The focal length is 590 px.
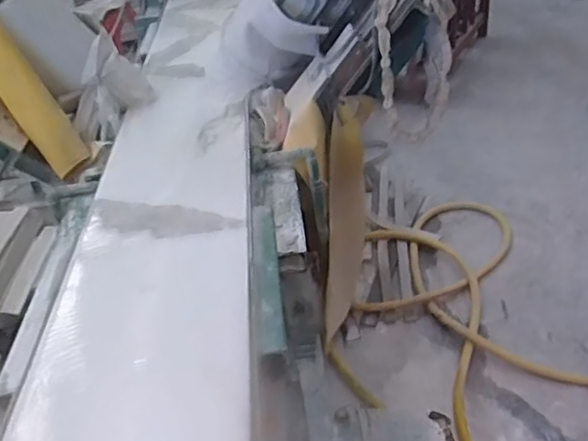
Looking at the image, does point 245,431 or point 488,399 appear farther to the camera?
point 488,399

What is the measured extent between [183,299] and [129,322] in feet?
0.283

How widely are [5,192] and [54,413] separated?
2.026 metres

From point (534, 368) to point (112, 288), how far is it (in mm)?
1199

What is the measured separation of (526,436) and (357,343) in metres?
0.539

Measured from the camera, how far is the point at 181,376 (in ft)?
2.610

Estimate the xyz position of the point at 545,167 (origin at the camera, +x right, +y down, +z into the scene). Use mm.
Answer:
(1044, -219, 2415)

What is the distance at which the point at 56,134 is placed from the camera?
55.72 inches

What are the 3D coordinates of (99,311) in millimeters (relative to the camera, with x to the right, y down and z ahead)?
(-295, 140, 921)

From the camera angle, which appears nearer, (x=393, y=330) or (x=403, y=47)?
(x=403, y=47)

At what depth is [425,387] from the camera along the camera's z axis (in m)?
1.596

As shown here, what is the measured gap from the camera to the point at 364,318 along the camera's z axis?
1.848 m

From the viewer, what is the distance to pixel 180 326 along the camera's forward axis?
0.879m

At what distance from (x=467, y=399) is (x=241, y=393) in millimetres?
1029

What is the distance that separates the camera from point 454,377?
1614 millimetres

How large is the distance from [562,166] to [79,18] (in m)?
1.817

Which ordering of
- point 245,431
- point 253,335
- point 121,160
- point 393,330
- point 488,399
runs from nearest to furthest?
point 245,431 < point 253,335 < point 121,160 < point 488,399 < point 393,330

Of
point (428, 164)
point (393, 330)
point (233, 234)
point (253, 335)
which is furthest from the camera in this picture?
point (428, 164)

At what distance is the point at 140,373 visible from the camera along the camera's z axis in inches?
31.90

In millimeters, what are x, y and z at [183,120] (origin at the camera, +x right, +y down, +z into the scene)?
(-261, -238, 1466)

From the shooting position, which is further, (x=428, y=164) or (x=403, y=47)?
(x=428, y=164)

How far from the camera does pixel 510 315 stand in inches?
70.34

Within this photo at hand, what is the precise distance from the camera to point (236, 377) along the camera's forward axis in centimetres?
76.3
